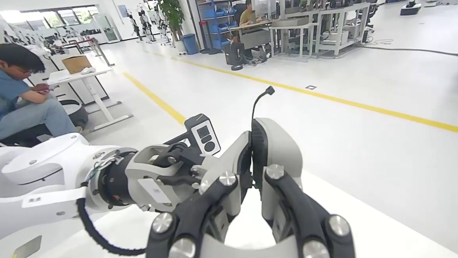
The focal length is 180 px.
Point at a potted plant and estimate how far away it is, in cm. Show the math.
Location: (168, 3)
Edge pixels: (162, 12), (180, 4)
Apparent size = sqrt((180 - 162)**2 + (12 - 4)**2) = 20 px
Real size ~ 51.1 cm
Depth = focal length * real size / apparent size = 180 * 51.1 / 20 = 459.9 cm
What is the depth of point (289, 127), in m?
1.813
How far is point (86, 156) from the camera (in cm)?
20.8
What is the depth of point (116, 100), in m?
3.002
